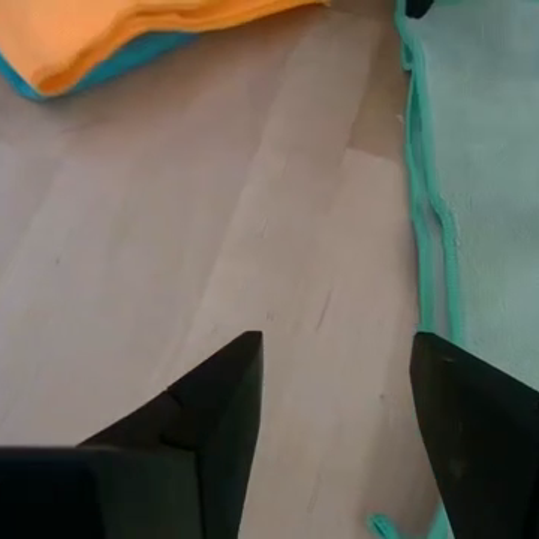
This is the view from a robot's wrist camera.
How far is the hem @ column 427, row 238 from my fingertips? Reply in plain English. The Euclidean distance from the gripper fingertips to the hem @ column 427, row 238 is 157 mm.
